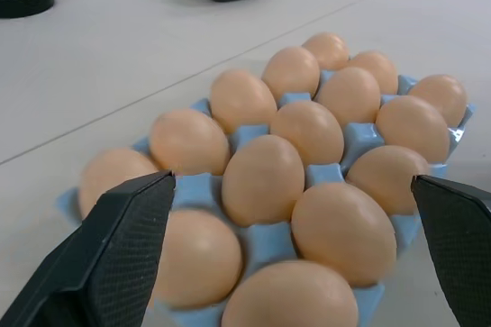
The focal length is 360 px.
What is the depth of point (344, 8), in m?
0.432
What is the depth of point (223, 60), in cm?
31.8
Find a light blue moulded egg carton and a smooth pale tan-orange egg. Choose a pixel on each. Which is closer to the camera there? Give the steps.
Light blue moulded egg carton: pixel (266, 242), depth ≈ 14.8 cm
Smooth pale tan-orange egg: pixel (290, 319), depth ≈ 11.4 cm
Depths: 11.4 < 14.8
Closer: smooth pale tan-orange egg
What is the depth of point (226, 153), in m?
0.185
